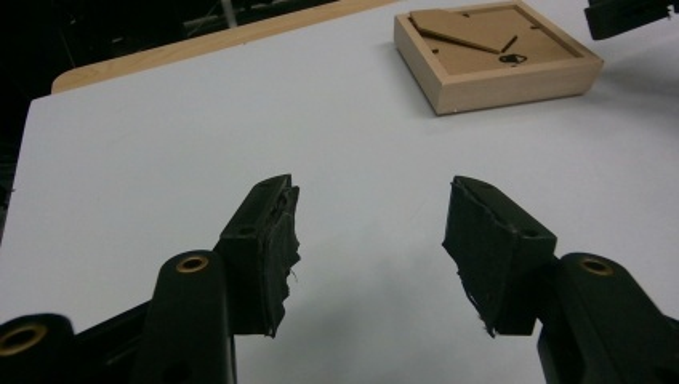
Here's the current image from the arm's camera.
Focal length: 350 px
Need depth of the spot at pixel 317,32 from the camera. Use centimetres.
37.1 centimetres

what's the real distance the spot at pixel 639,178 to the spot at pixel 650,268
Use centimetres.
6.6 centimetres

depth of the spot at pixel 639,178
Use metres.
0.210 metres

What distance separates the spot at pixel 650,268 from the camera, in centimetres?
17.2 centimetres

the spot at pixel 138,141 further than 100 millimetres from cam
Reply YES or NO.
YES

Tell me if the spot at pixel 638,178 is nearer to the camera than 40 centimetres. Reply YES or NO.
YES

